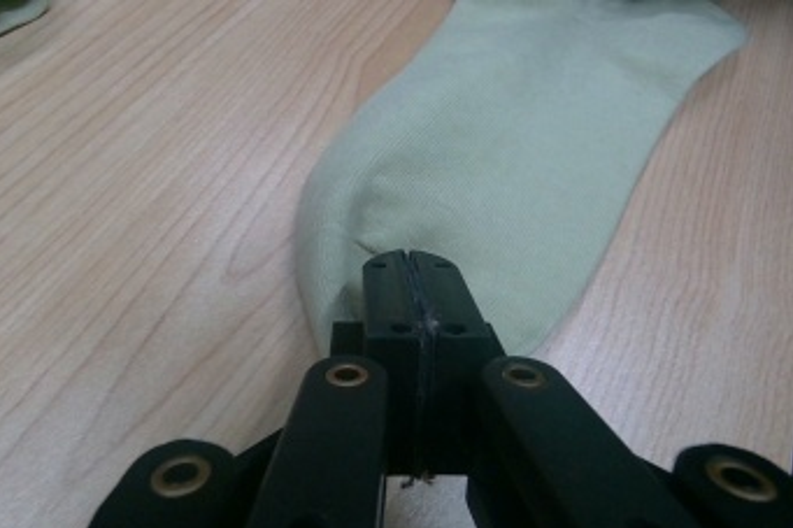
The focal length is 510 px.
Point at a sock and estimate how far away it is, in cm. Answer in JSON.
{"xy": [480, 168], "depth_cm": 12.2}
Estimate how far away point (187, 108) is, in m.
0.138
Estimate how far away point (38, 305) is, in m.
0.107
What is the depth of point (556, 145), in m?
0.140
